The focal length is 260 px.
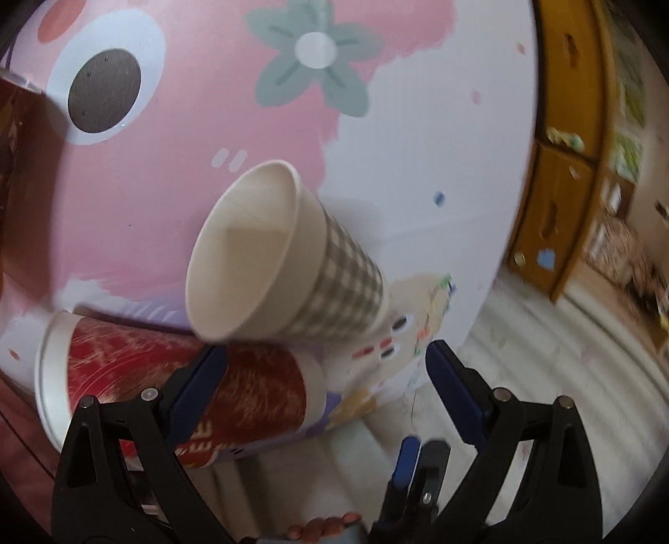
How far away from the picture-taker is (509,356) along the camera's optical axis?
0.41m

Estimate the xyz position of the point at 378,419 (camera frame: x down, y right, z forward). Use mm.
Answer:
(270, 85, 391)

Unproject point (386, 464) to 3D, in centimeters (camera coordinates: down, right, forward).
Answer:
(33.5, 9.6, 33.1)

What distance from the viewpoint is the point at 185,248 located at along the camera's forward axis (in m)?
0.14

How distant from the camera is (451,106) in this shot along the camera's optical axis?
0.555 ft

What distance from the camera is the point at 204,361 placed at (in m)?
0.10

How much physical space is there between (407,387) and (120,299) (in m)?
0.47

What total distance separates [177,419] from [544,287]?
82.7cm

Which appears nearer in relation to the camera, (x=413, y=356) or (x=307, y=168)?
(x=307, y=168)

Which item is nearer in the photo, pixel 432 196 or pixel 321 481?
pixel 432 196

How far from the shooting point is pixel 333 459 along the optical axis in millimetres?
326

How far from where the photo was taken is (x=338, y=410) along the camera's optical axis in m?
0.36

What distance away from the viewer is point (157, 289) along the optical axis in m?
0.15

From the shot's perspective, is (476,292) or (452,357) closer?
(452,357)

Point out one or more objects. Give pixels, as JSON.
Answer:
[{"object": "grey-checked white paper cup", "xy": [293, 260]}, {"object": "dark patterned cup", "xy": [13, 138]}]

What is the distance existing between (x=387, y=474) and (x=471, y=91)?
1.733 ft

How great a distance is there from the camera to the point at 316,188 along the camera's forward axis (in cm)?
16.5

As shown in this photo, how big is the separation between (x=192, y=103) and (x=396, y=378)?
443mm
